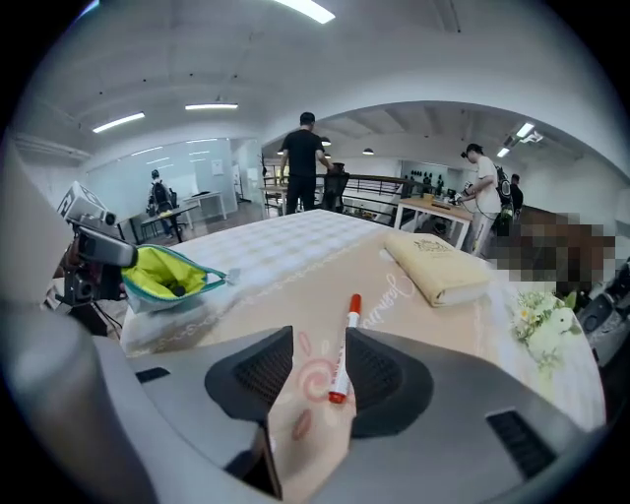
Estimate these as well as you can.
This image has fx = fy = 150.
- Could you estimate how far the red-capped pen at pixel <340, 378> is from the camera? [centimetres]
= 12.0
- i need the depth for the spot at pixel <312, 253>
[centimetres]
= 36.2
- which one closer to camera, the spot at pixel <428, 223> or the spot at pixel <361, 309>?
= spot at pixel <361, 309>
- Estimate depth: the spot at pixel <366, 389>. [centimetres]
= 7.3
